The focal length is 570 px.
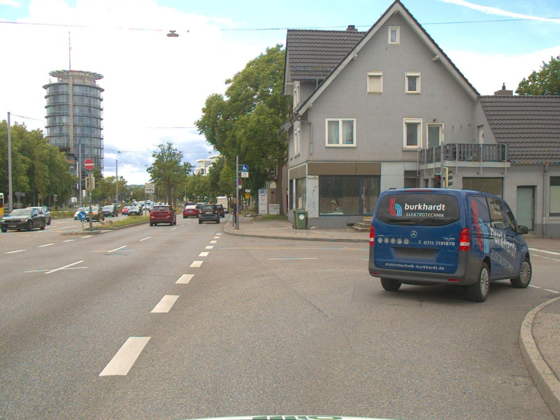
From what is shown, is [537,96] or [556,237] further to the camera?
[537,96]

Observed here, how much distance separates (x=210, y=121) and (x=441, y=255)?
42259mm

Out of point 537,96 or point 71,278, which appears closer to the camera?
point 71,278

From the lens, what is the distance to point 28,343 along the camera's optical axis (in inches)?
243

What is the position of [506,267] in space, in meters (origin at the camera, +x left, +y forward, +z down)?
(-4.34, 10.94, 1.06)

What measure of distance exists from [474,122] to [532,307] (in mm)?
24842

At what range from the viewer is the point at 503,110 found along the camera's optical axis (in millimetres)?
30411

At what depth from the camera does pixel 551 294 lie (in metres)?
11.6

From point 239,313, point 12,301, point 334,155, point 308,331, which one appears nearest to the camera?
point 308,331

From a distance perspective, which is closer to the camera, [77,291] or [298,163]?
[77,291]

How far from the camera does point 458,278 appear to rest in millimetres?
9006

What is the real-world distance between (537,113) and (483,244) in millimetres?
23824

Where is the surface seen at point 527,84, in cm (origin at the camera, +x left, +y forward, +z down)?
(-1774, 4092, -858)

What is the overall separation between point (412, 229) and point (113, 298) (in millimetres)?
5032

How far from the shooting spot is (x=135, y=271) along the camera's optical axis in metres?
12.9

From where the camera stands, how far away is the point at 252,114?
46962mm

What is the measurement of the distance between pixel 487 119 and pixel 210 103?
83.1 ft

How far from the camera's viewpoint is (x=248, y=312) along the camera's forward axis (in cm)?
816

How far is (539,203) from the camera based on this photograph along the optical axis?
2809 centimetres

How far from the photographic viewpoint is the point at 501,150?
1086 inches

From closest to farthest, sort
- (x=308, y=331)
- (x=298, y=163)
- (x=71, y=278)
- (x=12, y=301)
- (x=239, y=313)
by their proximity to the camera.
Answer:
(x=308, y=331)
(x=239, y=313)
(x=12, y=301)
(x=71, y=278)
(x=298, y=163)

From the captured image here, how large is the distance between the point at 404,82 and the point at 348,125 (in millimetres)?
3831

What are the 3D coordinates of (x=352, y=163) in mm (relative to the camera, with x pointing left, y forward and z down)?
(-4003, 31399, -2466)
